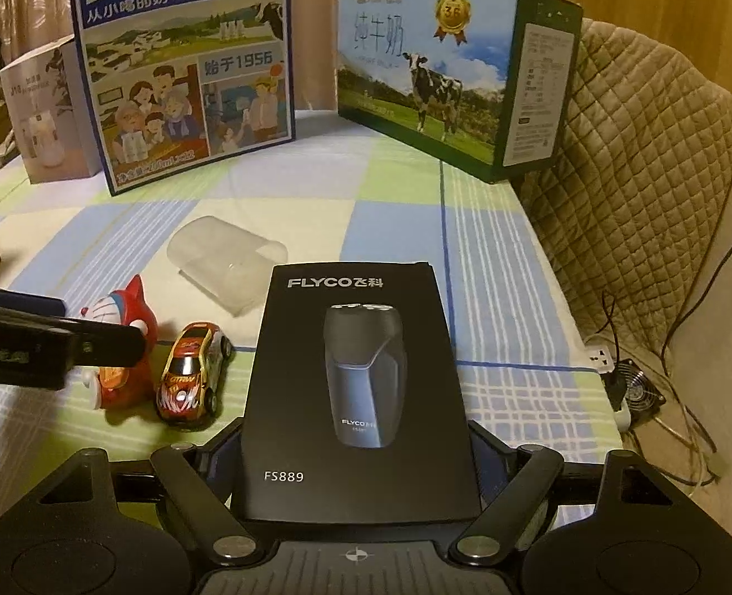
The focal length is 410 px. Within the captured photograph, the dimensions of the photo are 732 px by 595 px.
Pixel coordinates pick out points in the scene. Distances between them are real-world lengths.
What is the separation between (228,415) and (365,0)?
0.469 metres

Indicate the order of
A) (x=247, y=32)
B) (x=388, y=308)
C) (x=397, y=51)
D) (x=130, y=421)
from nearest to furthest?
(x=388, y=308) → (x=130, y=421) → (x=247, y=32) → (x=397, y=51)

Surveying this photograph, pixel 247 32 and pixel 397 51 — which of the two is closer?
pixel 247 32

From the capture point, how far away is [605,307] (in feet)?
2.115

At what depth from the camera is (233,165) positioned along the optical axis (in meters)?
0.417

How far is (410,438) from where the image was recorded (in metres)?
0.118

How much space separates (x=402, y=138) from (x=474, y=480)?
428mm

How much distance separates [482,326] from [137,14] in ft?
1.329

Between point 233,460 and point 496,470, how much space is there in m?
0.073

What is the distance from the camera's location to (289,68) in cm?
40.7

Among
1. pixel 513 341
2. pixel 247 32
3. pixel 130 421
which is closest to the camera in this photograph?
pixel 130 421

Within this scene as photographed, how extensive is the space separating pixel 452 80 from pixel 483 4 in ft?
0.294

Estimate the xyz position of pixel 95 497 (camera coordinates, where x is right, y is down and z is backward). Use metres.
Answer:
(-0.050, 0.036, -0.058)

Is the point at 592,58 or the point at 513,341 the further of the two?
the point at 592,58

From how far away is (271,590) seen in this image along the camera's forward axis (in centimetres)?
4.4

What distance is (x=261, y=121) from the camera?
43.0 centimetres

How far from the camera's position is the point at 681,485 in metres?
0.447

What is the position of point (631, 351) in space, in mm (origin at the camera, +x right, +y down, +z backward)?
(482, 89, -637)

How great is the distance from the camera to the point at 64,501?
60 millimetres

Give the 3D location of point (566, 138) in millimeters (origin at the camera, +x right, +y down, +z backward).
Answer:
(276, -223, -496)

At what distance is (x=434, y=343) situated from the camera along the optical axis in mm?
147

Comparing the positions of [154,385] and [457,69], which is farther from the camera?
[457,69]

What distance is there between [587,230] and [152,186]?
596mm
